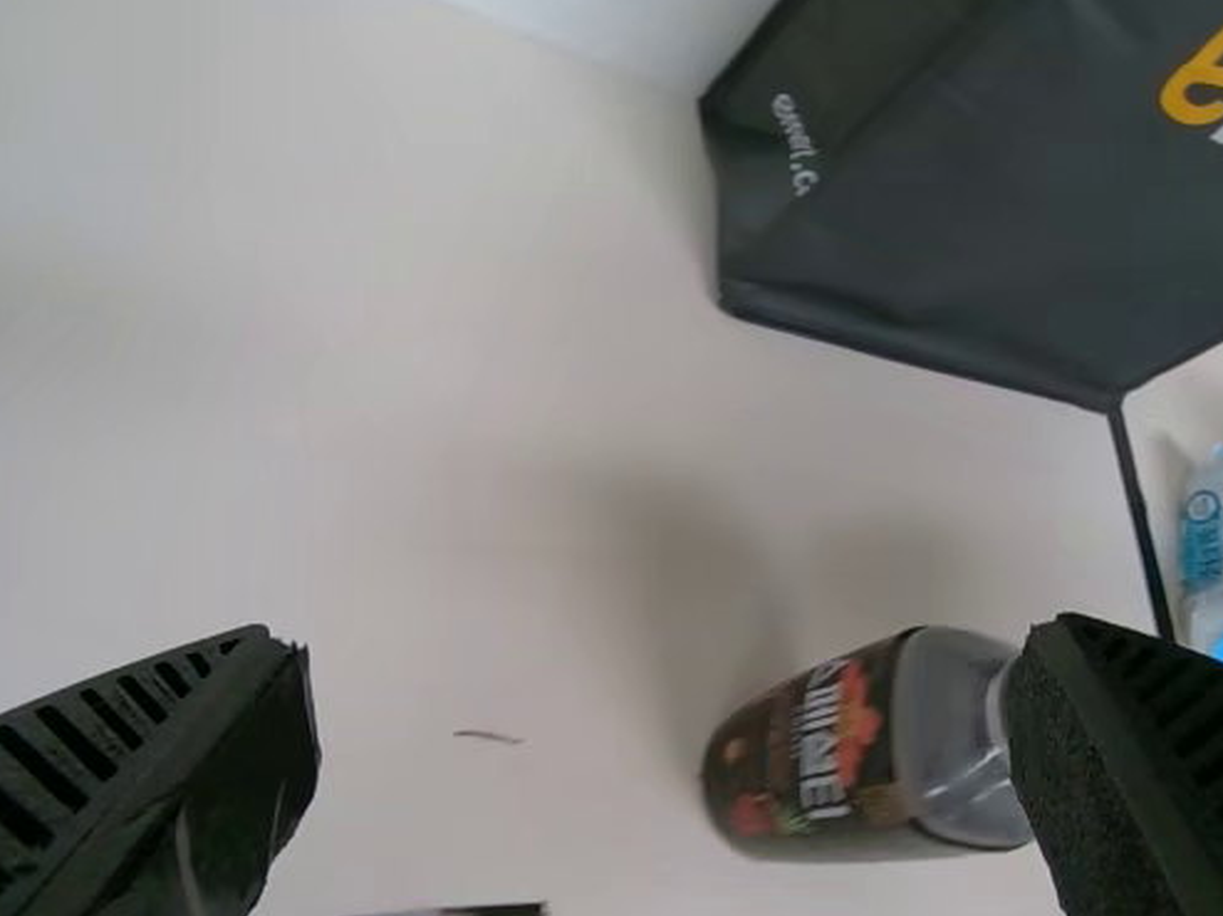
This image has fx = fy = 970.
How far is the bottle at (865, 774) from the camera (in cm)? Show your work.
Actual size ≈ 6.4 cm
Edge pixels: (856, 651), (871, 856)
Apparent size = √((871 - 856)² + (856 - 651)²) = 206 px
Distance = focal length × actual size / apparent size = 970 × 6.4 / 206 = 30.1 cm
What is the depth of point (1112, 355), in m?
0.56
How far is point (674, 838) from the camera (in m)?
0.36
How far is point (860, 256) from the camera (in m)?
0.45
